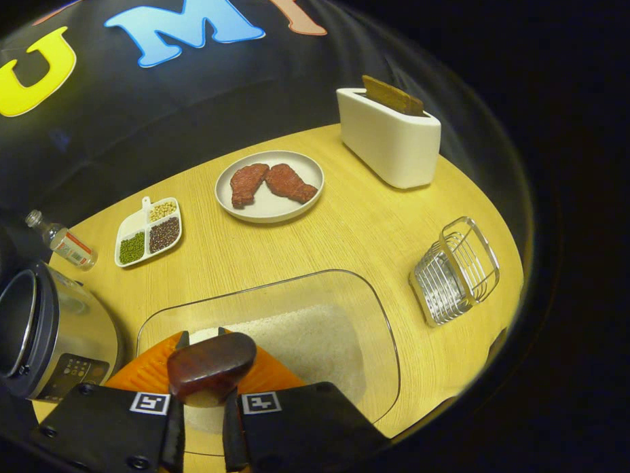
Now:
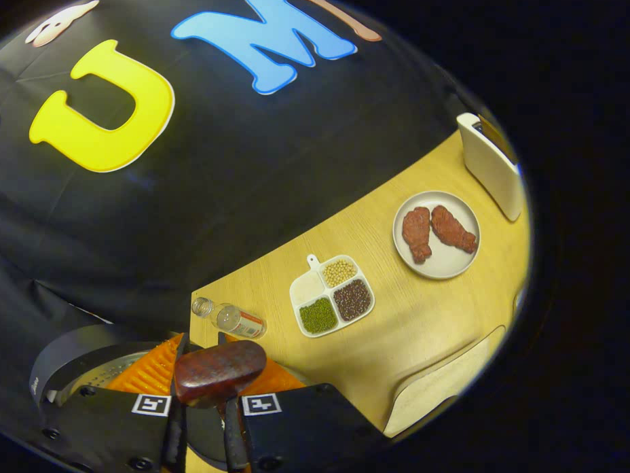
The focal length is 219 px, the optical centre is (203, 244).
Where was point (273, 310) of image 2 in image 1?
[105, 245]
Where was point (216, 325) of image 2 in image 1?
[46, 242]
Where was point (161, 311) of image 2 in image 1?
[33, 251]
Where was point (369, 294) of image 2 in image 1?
[178, 230]
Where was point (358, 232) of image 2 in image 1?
[196, 182]
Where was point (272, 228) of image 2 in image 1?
[125, 175]
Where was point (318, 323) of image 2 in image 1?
[130, 254]
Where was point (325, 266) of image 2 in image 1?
[154, 206]
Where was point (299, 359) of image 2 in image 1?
[111, 287]
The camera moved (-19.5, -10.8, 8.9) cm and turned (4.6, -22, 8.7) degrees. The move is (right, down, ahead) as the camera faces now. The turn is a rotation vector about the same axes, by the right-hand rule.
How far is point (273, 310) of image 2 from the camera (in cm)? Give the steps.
Same point in image 1: (105, 245)
Lens distortion: too large to triangulate
Depth ≈ 46.8 cm
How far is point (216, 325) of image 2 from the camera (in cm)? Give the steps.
Same point in image 1: (46, 242)
Lens distortion: too large to triangulate
Depth ≈ 40.0 cm
